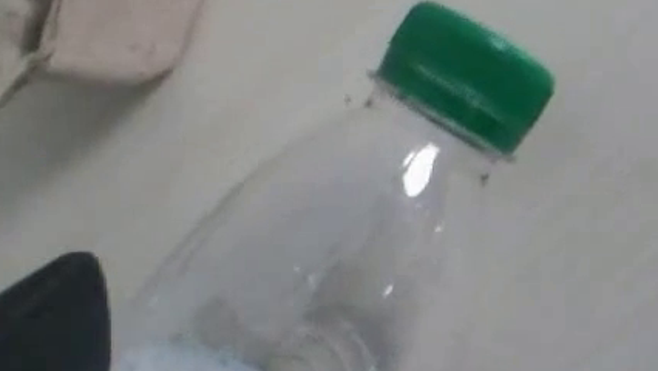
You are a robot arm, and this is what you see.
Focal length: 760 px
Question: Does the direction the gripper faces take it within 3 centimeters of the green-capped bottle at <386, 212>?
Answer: yes

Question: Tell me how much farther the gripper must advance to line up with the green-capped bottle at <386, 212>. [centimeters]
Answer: 5.7 centimeters

